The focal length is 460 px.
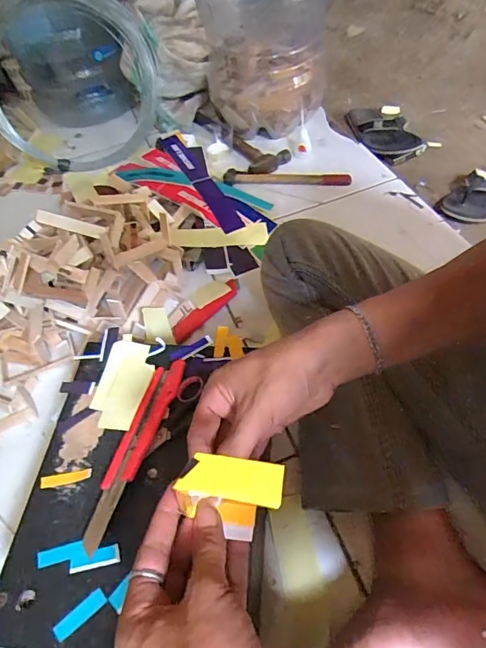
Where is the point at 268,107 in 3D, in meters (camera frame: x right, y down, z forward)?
(0.052, -0.435, 0.902)

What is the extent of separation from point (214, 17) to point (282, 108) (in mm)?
202

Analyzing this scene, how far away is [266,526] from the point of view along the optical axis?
1.696 feet

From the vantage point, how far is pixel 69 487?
426 mm

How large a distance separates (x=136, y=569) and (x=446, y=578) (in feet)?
0.965

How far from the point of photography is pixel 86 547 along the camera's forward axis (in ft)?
1.291

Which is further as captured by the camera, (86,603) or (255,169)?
(255,169)

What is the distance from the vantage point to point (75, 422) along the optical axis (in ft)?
1.518

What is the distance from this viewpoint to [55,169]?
0.912 meters

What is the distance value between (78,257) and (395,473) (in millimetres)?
484

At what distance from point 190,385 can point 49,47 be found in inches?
30.48

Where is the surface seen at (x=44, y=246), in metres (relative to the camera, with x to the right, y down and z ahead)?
(-0.283, -0.111, 0.650)

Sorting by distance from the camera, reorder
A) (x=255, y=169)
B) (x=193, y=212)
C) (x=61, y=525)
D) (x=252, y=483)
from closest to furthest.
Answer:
1. (x=252, y=483)
2. (x=61, y=525)
3. (x=193, y=212)
4. (x=255, y=169)

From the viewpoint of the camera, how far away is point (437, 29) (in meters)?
1.566

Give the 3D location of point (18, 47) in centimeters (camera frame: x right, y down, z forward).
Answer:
(-43.8, -54.0, 87.2)

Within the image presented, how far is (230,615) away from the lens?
0.237 metres

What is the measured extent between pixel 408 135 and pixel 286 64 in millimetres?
384

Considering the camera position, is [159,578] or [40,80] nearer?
[159,578]

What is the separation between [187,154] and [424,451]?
70.2 centimetres

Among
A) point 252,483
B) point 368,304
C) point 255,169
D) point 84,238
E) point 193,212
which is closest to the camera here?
point 252,483

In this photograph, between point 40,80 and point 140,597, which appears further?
point 40,80

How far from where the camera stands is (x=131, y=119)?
1.028 m

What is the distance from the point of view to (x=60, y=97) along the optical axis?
94.9 centimetres
